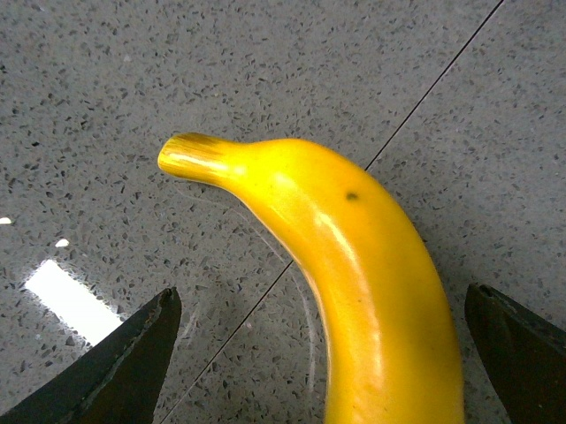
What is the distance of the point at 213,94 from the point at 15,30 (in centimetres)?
9.1

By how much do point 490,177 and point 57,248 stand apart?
174mm

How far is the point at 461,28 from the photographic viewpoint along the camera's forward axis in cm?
16.4

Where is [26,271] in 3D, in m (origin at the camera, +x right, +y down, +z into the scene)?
(-0.094, 0.020, 0.127)

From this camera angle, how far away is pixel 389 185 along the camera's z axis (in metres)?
0.142

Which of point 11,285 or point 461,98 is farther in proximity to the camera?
point 461,98

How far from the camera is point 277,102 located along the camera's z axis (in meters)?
0.148

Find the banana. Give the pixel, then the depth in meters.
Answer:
[354,266], 0.096 meters

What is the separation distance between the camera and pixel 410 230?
0.341 feet

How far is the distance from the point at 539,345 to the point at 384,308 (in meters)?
0.034

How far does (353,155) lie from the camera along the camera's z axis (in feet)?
0.474

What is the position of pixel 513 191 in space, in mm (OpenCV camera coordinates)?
(95, -10, 145)

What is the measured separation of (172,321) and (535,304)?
5.22 inches

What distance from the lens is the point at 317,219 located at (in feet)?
0.335

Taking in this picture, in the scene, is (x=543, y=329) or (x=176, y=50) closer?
(x=543, y=329)

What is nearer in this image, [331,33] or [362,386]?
[362,386]

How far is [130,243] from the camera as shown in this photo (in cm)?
13.2

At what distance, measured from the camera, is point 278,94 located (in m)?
0.149
